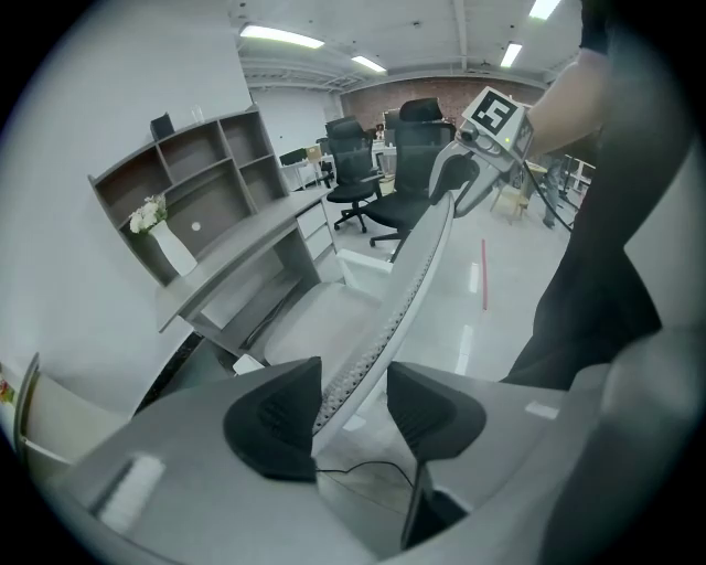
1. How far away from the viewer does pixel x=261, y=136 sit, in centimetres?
73.5 centimetres
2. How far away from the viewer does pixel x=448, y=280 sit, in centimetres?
119.6 centimetres
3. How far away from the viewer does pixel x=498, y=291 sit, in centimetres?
102.8 centimetres
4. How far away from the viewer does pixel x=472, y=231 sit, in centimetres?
157.1 centimetres
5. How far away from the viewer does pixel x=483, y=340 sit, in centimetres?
83.6 centimetres
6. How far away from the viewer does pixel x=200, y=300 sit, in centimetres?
46.9 centimetres
